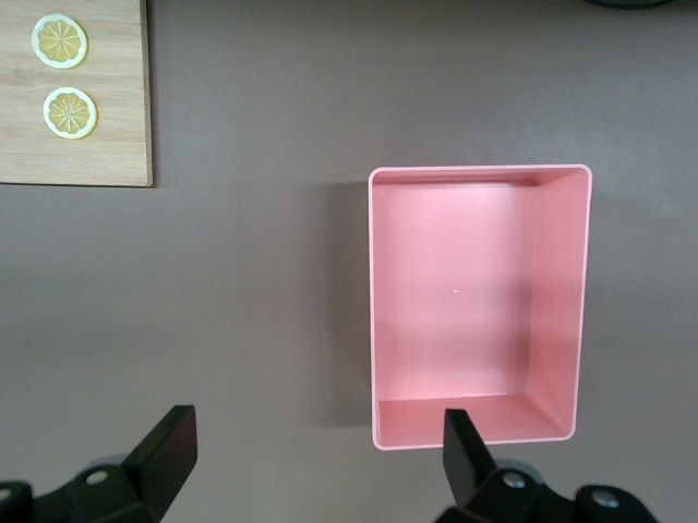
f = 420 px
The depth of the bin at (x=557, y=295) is 20.5 in.
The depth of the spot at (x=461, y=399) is 23.0 in.
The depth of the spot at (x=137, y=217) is 20.9 in.
